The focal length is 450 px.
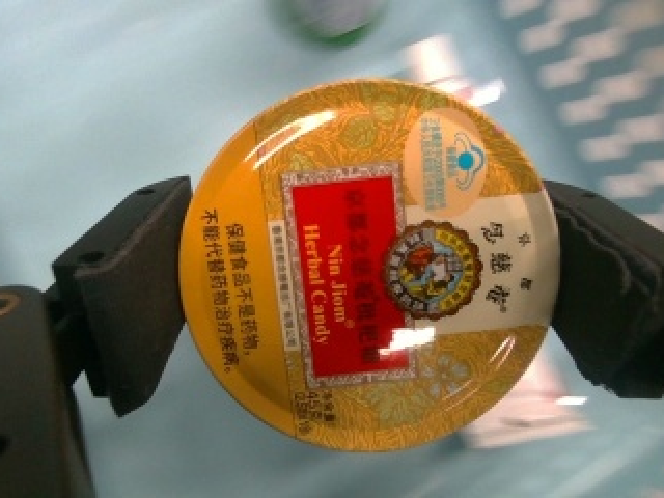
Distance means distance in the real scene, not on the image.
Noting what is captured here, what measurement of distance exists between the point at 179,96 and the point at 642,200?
0.161 metres

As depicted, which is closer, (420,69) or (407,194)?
(407,194)

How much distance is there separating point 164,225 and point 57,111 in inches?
3.87

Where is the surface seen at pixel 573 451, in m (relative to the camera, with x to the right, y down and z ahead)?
(0.088, 0.074, 0.163)

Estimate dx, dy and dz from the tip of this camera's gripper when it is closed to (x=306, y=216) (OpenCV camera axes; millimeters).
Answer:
(-9, -1, -23)

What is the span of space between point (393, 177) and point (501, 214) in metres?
0.022

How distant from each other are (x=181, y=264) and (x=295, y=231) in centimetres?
2.3

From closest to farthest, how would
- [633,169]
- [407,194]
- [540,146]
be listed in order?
[407,194]
[633,169]
[540,146]

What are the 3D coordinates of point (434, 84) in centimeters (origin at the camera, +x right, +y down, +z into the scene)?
(4.0, -6.4, 17.5)

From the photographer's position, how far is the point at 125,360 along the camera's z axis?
7.3 centimetres

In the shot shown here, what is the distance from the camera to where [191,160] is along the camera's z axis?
0.510 ft

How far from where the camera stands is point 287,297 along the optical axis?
0.086 metres

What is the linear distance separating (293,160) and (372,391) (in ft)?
0.153

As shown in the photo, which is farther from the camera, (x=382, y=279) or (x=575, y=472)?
(x=575, y=472)

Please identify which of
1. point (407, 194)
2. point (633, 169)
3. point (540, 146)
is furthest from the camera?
point (540, 146)

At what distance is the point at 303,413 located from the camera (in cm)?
8.8

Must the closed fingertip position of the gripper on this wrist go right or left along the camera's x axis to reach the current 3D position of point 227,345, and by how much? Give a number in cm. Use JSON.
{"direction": "left", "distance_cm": 2.5}

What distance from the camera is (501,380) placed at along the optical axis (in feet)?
0.297

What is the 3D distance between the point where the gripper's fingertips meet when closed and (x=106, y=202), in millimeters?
90

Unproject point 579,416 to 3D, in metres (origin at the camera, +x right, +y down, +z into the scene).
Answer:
(0.091, 0.062, 0.165)

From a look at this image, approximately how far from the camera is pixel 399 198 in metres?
0.084

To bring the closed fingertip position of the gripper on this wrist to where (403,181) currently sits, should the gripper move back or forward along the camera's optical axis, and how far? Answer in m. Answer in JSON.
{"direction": "back", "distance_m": 0.024}

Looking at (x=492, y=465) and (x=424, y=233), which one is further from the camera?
(x=492, y=465)

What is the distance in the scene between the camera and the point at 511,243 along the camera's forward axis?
8.7cm

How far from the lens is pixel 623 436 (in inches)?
6.71

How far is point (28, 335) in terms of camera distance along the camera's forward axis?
64 millimetres
